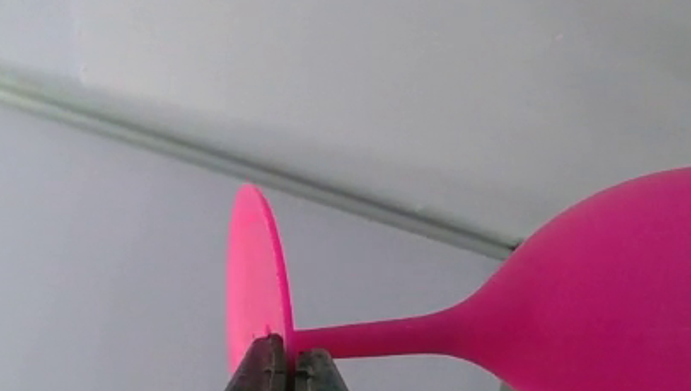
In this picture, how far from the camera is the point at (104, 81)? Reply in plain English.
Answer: 819 millimetres from the camera.
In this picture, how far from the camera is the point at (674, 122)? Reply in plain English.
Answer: 617 millimetres from the camera.
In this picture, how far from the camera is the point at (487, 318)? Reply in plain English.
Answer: 141 millimetres from the camera.
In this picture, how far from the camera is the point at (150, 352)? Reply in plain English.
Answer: 883 millimetres from the camera.
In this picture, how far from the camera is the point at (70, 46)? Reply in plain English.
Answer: 757 millimetres from the camera.
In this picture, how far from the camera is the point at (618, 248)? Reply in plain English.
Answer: 131 millimetres from the camera.
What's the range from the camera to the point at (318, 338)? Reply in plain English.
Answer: 139 millimetres from the camera.
